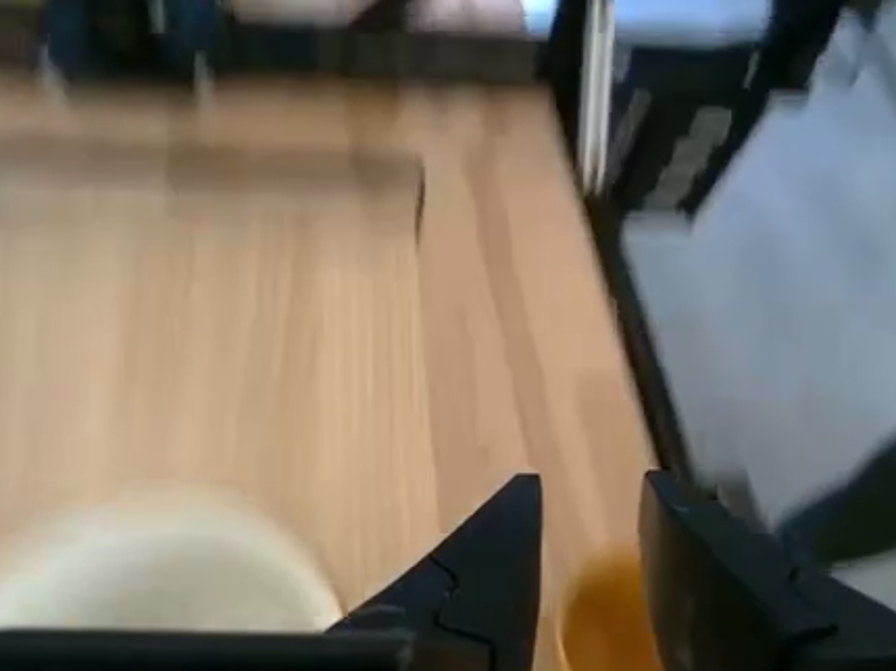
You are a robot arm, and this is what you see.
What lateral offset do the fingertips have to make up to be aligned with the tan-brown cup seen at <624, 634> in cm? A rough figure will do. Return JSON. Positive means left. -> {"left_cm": -4}
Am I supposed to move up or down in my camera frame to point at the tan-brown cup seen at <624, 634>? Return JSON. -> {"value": "down"}
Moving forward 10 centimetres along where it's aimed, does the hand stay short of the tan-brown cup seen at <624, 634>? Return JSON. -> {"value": true}
